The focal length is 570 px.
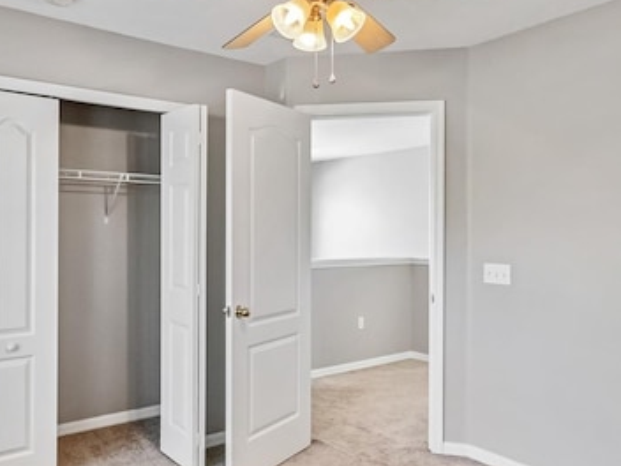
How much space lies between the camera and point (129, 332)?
3.82m

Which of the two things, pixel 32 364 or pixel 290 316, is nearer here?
pixel 32 364

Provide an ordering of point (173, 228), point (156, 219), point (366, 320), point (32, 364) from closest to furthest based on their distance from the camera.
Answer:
point (32, 364) → point (173, 228) → point (156, 219) → point (366, 320)

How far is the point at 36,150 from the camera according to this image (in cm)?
276

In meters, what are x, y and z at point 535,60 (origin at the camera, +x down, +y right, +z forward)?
(-0.89, 1.16, 3.16)

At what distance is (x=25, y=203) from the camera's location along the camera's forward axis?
8.90ft

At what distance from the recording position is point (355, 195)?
28.4 feet

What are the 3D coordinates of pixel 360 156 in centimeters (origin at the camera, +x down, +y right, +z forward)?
(-111, 71, 856)

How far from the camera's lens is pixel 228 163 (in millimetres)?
2835

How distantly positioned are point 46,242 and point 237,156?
105cm

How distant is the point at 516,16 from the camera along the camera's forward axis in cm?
302

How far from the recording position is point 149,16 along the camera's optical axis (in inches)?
114

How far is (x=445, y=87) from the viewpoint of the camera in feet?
11.4

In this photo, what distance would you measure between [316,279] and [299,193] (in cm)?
207

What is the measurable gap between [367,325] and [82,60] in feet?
12.4

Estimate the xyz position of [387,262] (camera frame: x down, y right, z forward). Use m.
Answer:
(0.31, 0.78, 6.00)

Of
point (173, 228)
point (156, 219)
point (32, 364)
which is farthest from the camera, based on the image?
point (156, 219)

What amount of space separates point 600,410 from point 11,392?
9.49ft

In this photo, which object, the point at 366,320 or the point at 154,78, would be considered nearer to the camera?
the point at 154,78

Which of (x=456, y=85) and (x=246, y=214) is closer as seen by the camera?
(x=246, y=214)

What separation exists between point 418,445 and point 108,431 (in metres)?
2.00

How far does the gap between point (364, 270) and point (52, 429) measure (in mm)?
3554

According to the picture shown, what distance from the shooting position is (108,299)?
3723 mm
